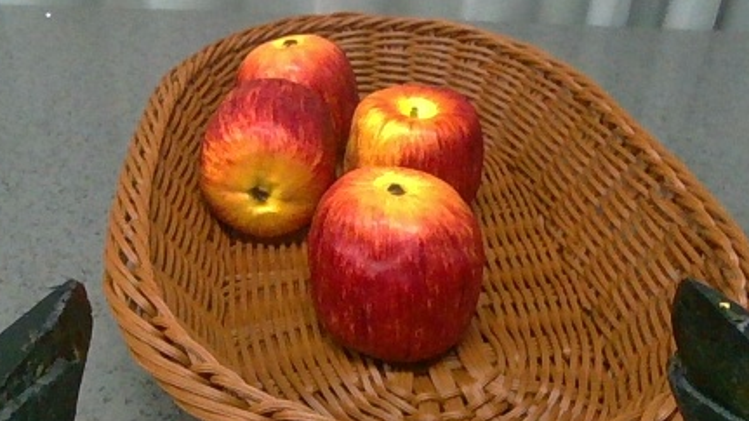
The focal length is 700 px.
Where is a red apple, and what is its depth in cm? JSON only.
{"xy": [395, 239], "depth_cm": 24.7}
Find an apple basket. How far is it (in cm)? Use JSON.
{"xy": [548, 409], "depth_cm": 24.8}
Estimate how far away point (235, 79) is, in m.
0.398
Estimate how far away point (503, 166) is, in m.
0.396
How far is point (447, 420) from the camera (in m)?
0.246
